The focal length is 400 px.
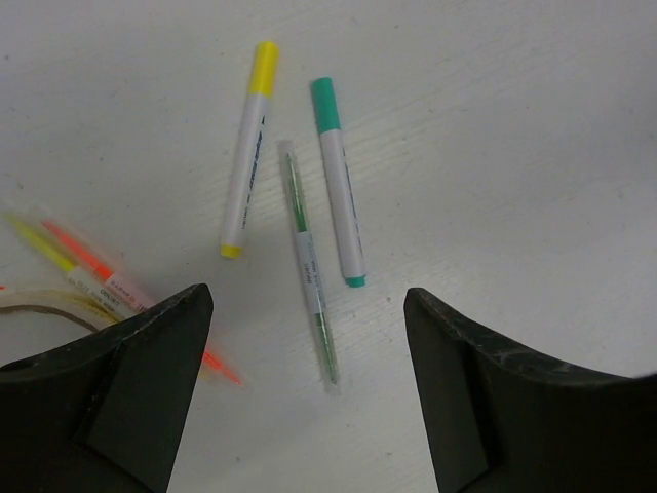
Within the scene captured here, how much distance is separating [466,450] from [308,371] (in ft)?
0.55

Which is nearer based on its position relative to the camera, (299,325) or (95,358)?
(95,358)

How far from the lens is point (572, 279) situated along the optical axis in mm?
273

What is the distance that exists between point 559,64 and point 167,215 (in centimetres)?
26.9

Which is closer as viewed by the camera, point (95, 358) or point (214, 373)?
point (95, 358)

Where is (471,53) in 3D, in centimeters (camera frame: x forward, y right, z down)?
(25.3, 9.6, -12.5)

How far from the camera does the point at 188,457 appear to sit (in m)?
0.23

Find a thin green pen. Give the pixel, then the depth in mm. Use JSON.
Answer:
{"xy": [309, 267], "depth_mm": 238}

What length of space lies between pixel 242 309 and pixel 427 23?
8.21 inches

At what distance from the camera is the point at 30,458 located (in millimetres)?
63

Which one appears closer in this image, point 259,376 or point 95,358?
point 95,358

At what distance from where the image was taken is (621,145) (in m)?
0.28

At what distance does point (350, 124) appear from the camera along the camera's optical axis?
24.3cm

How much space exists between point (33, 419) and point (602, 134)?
0.33 metres

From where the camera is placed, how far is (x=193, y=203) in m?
0.23

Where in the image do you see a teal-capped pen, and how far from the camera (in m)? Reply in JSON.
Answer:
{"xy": [339, 196], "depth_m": 0.237}

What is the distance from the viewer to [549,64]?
0.26 m

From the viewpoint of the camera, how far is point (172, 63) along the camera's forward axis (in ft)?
0.73

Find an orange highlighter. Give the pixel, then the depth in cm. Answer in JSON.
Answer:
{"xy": [98, 269], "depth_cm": 21.8}

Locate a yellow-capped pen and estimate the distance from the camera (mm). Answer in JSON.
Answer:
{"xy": [247, 154], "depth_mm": 230}

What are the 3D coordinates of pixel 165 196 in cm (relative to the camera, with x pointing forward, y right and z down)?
(22.6, -8.7, -3.0)

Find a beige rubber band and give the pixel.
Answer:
(41,300)
